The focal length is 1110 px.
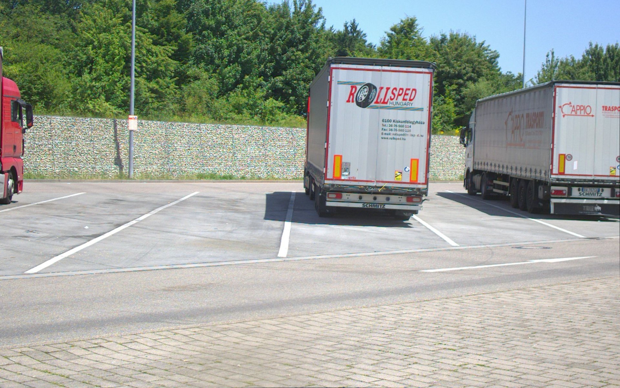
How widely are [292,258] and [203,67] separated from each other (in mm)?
37729

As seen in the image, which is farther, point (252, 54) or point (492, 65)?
point (492, 65)

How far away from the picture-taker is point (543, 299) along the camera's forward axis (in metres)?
11.9

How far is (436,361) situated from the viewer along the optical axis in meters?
8.15

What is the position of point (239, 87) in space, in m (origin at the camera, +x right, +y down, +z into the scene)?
(-3.53, -5.28, 57.15)

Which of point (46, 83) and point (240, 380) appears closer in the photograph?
point (240, 380)

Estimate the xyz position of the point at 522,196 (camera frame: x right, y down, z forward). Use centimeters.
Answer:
(732, 23, 3764)

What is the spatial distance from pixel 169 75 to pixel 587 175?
26307 millimetres

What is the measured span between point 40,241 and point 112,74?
32.0 meters

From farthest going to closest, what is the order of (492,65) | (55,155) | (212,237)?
1. (492,65)
2. (55,155)
3. (212,237)

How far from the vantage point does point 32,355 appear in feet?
25.6

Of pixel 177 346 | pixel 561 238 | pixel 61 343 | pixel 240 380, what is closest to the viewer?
pixel 240 380

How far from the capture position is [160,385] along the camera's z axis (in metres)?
7.05

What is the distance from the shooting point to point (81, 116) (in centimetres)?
4689

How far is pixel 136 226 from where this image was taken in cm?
2374

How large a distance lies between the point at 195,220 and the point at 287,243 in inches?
203

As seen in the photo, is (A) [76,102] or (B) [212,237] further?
(A) [76,102]

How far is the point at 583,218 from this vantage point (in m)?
32.8

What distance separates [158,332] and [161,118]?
42.8 meters

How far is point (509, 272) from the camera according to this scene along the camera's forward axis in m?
16.4

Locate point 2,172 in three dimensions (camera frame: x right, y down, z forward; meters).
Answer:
(-7.86, -0.44, 28.44)

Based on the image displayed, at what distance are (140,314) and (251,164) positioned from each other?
4239 cm

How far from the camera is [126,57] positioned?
168 feet
